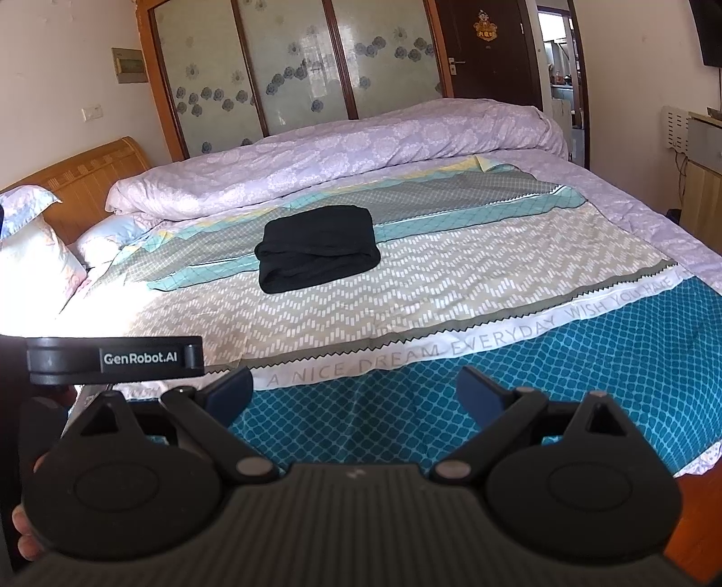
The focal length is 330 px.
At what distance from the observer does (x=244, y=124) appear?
7.137 ft

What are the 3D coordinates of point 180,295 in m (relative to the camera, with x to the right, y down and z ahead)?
(-0.359, 0.009, 0.639)

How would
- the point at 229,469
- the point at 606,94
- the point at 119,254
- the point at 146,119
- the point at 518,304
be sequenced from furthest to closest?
the point at 146,119, the point at 606,94, the point at 119,254, the point at 518,304, the point at 229,469

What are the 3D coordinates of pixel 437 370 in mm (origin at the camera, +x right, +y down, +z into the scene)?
(92, 86, 347)

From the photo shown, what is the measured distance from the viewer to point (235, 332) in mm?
484

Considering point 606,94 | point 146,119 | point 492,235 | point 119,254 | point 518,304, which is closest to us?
point 518,304

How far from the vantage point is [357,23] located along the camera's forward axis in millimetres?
1778

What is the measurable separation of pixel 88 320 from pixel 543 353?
0.920 metres

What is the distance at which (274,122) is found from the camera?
219.6 cm

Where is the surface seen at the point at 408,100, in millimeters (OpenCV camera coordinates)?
(393, -1340, 2094)

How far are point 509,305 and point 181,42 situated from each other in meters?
2.742

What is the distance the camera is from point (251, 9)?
5.528 ft

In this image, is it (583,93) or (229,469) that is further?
(583,93)

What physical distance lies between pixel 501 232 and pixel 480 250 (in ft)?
0.268

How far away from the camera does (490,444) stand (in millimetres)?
62

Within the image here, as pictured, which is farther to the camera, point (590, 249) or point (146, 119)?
point (146, 119)

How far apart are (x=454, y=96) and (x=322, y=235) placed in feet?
6.860

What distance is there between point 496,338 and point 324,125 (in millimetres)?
1536

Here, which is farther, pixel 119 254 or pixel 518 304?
pixel 119 254

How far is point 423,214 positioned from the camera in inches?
27.89

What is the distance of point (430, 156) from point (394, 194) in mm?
393

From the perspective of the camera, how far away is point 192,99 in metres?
2.028

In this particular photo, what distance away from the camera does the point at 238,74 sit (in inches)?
77.20
